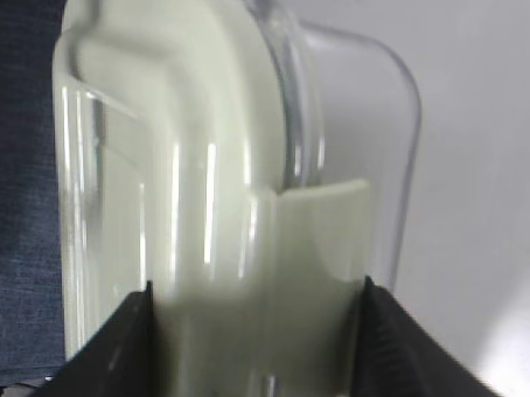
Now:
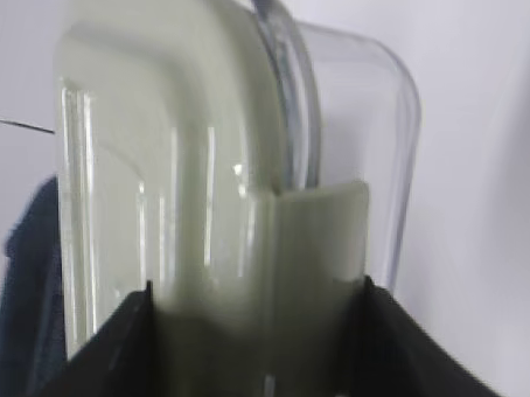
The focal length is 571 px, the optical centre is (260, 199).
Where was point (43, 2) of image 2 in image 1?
out of view
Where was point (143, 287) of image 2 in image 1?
moved
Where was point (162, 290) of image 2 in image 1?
moved
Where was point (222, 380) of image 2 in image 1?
moved
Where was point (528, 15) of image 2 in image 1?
out of view
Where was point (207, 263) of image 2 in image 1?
moved
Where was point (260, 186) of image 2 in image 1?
moved
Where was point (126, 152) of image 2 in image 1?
moved
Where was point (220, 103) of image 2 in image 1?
moved
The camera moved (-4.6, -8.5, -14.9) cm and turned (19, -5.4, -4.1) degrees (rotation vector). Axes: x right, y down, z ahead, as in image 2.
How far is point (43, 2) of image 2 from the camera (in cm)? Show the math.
Match in image 1: out of view, so can't triangulate
Depth ≈ 70.0 cm
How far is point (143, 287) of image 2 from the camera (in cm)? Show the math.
Match in image 1: it moved, so can't triangulate
Depth ≈ 11.6 cm
